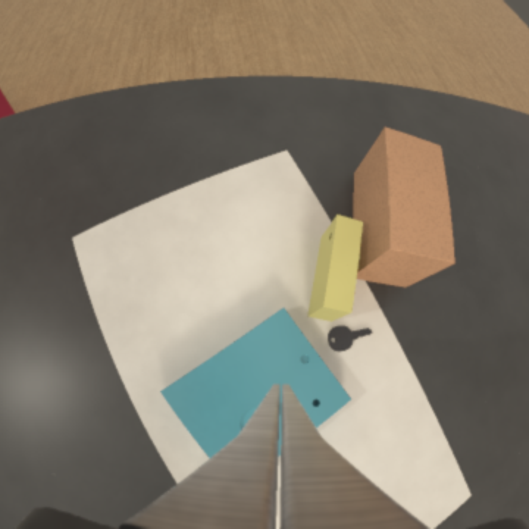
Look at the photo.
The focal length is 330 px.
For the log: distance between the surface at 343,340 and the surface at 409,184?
5 inches
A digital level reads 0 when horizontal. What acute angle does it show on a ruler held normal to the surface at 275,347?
90 degrees
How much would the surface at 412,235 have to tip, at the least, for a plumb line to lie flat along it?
90 degrees
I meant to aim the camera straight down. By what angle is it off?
19 degrees
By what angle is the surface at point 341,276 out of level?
0 degrees
